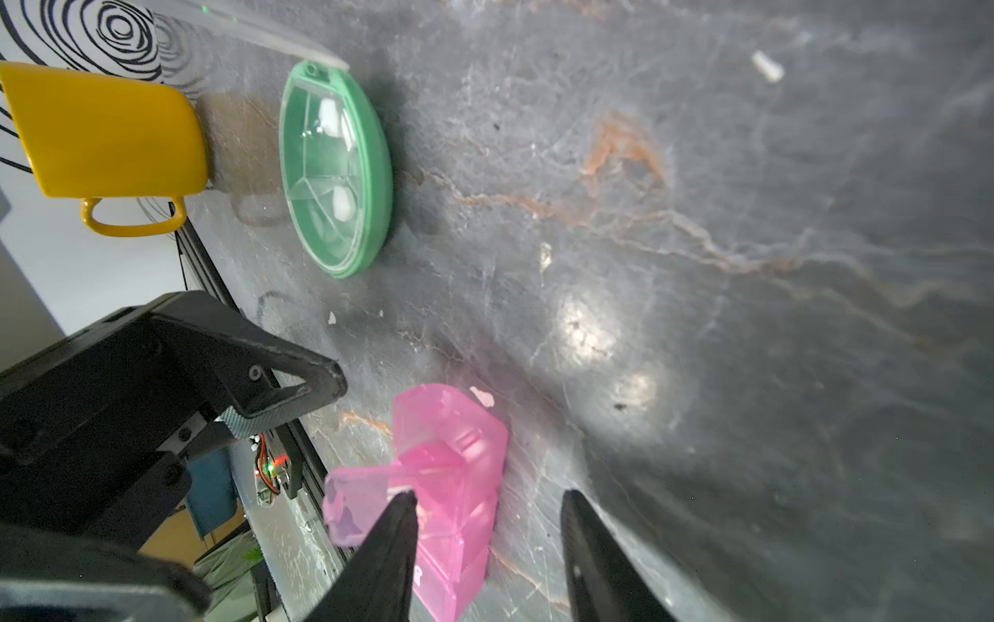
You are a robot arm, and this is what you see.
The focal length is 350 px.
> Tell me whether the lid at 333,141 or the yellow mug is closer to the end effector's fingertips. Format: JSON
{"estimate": "lid"}
